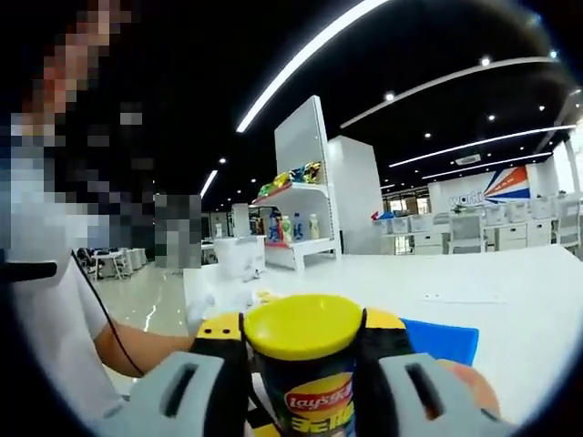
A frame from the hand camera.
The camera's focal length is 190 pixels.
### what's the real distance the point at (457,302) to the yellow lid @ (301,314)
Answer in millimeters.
Around 527 mm.

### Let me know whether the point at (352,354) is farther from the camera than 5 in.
Nope.

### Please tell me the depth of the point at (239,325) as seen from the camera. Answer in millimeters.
Around 82 mm.

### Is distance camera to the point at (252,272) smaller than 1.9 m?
Yep.

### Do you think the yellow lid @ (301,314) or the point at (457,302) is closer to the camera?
The yellow lid @ (301,314).

